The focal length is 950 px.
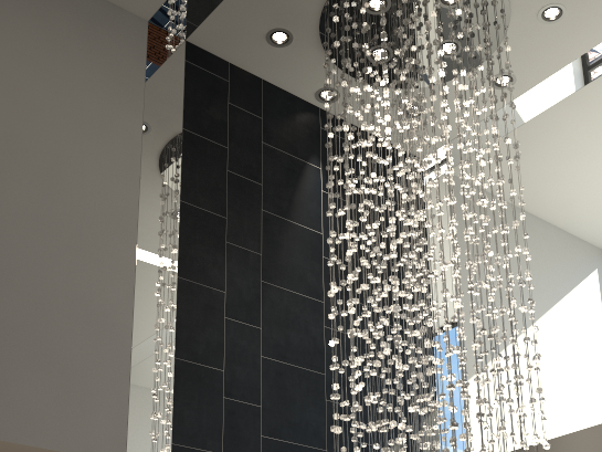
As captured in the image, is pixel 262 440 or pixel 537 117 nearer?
pixel 262 440

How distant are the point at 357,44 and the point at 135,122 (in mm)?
1523

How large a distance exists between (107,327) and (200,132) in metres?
1.74

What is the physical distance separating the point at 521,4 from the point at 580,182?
236 cm

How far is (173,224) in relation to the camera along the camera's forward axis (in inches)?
249

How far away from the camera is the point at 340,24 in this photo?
6.96 meters

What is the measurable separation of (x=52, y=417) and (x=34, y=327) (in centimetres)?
52

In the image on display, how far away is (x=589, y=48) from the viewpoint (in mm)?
7183

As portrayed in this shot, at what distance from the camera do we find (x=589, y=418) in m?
8.43

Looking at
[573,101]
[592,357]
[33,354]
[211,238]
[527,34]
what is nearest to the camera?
[33,354]

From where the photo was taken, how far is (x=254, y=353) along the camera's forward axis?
247 inches

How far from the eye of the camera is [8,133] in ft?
19.1

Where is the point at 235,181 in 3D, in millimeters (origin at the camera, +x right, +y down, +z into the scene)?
(-452, -288, 6831)

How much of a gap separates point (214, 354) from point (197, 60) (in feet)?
7.20

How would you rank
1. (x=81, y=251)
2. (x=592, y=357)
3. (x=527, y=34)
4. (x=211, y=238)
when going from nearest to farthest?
(x=81, y=251) → (x=211, y=238) → (x=527, y=34) → (x=592, y=357)

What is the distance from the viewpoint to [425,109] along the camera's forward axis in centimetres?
626

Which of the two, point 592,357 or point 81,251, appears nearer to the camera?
point 81,251

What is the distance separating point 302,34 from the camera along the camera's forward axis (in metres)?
7.05

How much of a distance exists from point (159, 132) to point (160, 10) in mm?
853

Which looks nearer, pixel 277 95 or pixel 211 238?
pixel 211 238

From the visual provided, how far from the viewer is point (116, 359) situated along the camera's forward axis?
5.60 m

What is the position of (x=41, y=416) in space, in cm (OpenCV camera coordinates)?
(-143, 103, 515)

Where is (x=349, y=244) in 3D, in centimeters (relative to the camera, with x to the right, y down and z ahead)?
(30, 12, 604)
